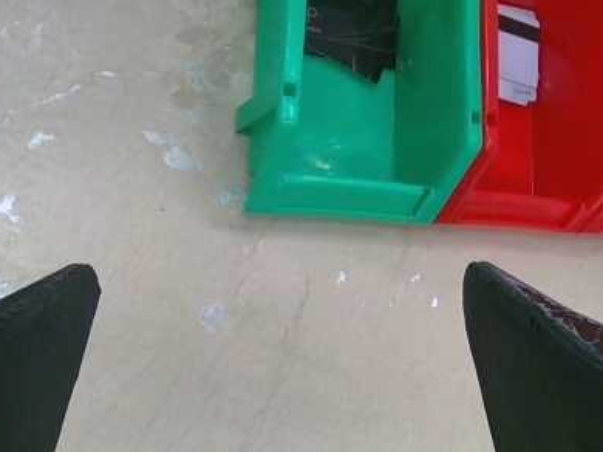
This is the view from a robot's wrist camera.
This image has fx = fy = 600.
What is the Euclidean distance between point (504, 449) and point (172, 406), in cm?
24.6 cm
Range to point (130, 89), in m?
0.335 m
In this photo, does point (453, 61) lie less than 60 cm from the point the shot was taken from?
yes
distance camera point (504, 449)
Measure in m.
0.123 m
